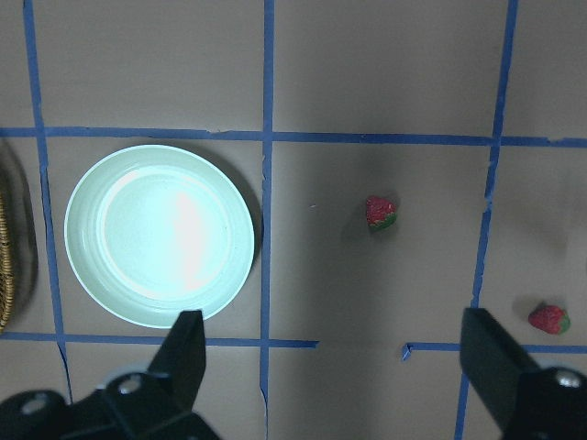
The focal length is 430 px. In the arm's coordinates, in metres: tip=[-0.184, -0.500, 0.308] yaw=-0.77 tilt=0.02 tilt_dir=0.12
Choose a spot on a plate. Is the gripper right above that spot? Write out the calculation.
Plate: pixel (160, 236)
Spot straight below the gripper: (313, 201)
Offset right in the image ~ -0.167 m
Offset up in the image ~ -0.034 m
Image right, in the arm's axes = (cos(yaw), sin(yaw)) = (cos(-0.77), sin(-0.77)) = (0.718, -0.696)
Image up, in the arm's axes = (-sin(yaw), cos(yaw)) = (0.696, 0.718)
Move = offset right * image right + offset up * image up = -0.167 * (0.718, -0.696) + (-0.034) * (0.696, 0.718) = (-0.144, 0.092) m
Goal = tip + move = (-0.184, -0.500) + (-0.144, 0.092) = (-0.328, -0.408) m
Length of the move = sqrt((-0.144)**2 + 0.092**2) = 0.171 m
Lined up (within 0.02 m)? 0.171 >= 0.02, so no
